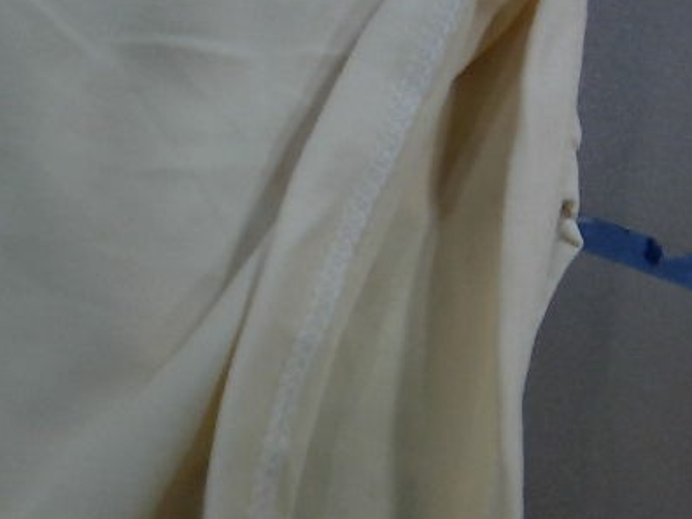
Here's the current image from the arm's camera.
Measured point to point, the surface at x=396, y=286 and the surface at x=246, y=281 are 3.8 cm apart.
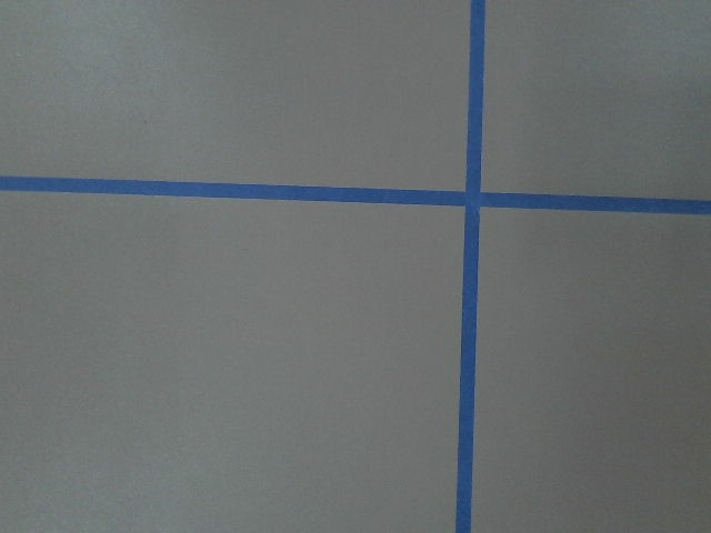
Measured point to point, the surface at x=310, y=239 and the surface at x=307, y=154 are 5.7 cm apart.
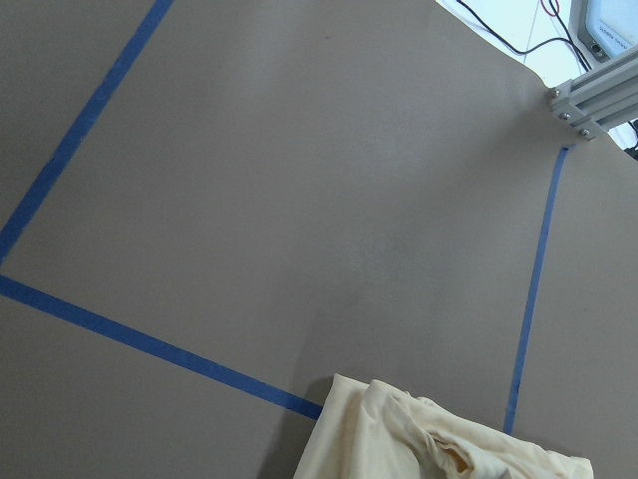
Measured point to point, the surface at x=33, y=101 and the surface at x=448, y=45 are 36.3 cm apart.
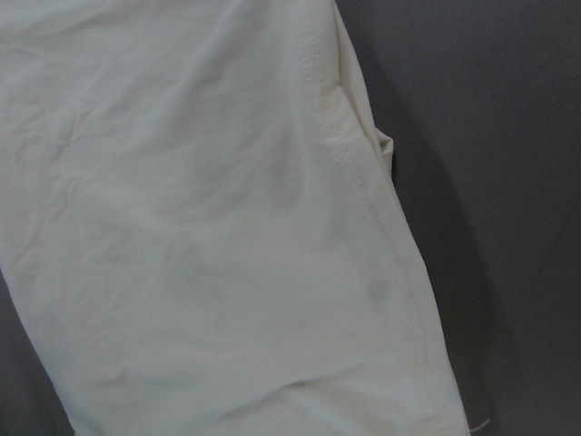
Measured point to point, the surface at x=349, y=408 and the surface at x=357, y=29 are 19.7 cm apart.
